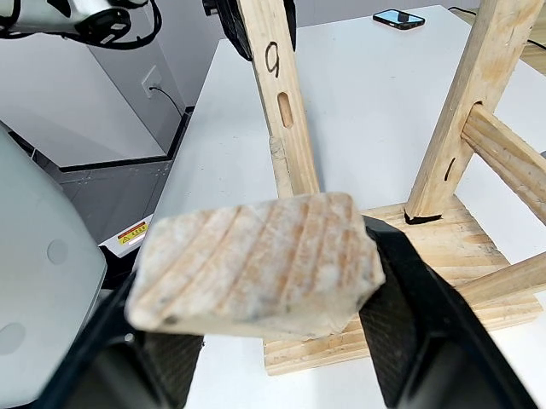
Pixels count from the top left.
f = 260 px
Q1. What margin of depth does the point at (336, 149) have over the point at (264, 378) (m)? Answer in JSON.
A1. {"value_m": 0.195}

Q2. Depth estimate for the point at (177, 173), please. Answer in m. Answer in JSON.
A2. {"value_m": 0.462}

Q3. I want to know how far the point at (143, 262) is from the point at (264, 378). Answer in m. Answer in JSON.
A3. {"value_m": 0.221}

Q4. So which is further, the point at (143, 262) or the point at (438, 139)? Answer in JSON.
A4. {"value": "point at (438, 139)"}

